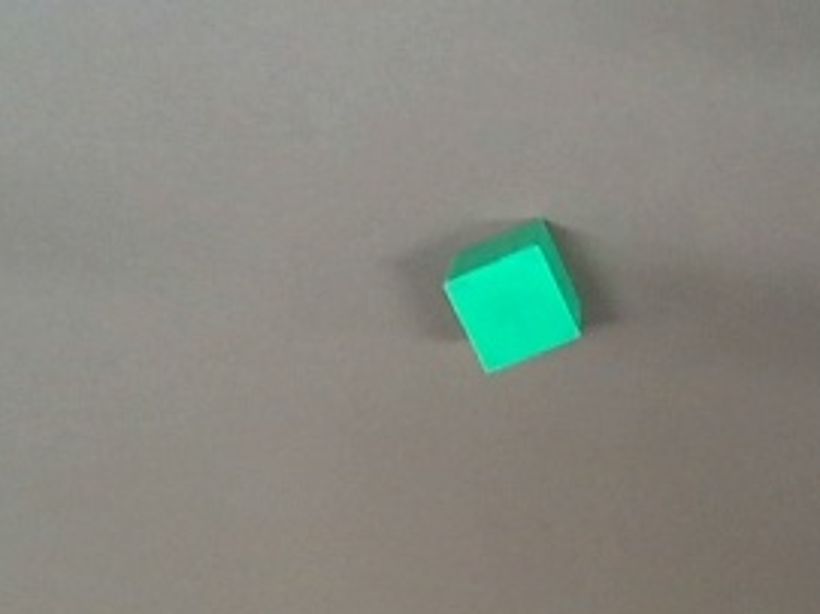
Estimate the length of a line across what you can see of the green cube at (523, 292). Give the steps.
True size ≈ 4.0 cm
Opposite edges: (457, 322), (570, 272)
Size in the image = √((570 − 457)² + (322 − 272)²) = 124 px
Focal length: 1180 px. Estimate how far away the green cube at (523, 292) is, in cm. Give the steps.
Depth = focal length × true size / size in the image = 1180 × 4.0 / 124 = 38.1 cm
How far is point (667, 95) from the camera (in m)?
0.383
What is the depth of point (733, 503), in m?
0.435
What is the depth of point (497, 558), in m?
0.449
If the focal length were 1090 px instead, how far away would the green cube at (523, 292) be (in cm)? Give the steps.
Depth = focal length × true size / size in the image = 1090 × 4.0 / 124 = 35.2 cm
